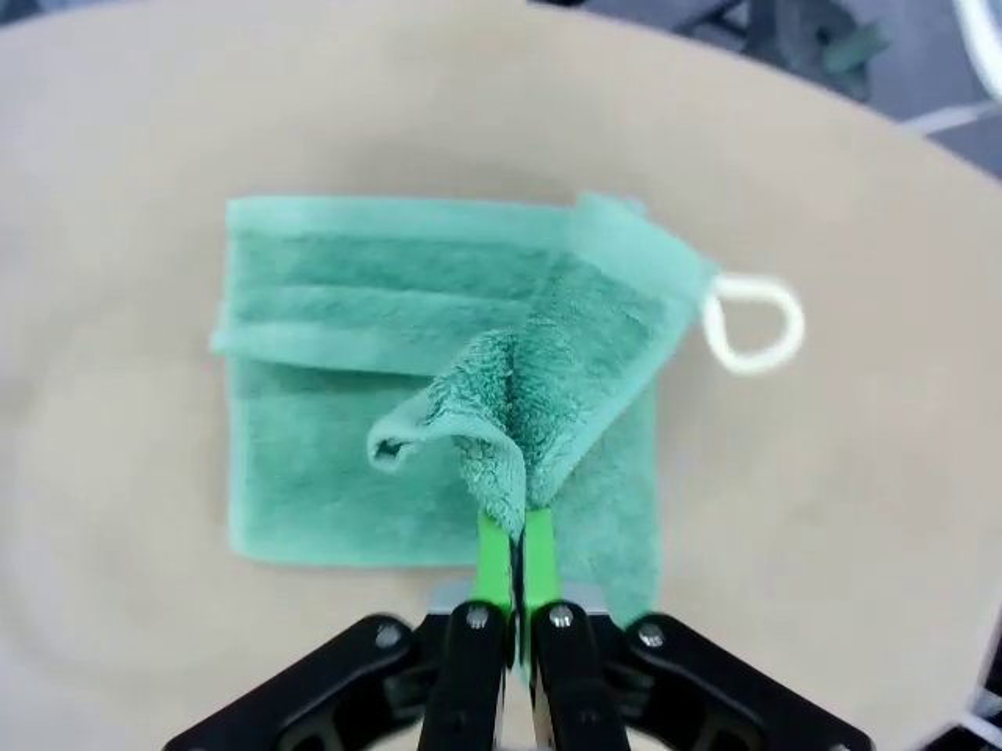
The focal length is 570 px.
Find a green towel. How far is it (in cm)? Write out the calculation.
Location: (370, 282)
Edges: (417, 563), (478, 204)
Size in the image = √((478 - 417)² + (563 - 204)²) = 364 px
Physical size ≈ 16.9 cm
Distance = focal length × physical size / size in the image = 570 × 16.9 / 364 = 26.5 cm
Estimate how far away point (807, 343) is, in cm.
30.6
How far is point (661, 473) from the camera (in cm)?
29.1
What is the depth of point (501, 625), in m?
0.10
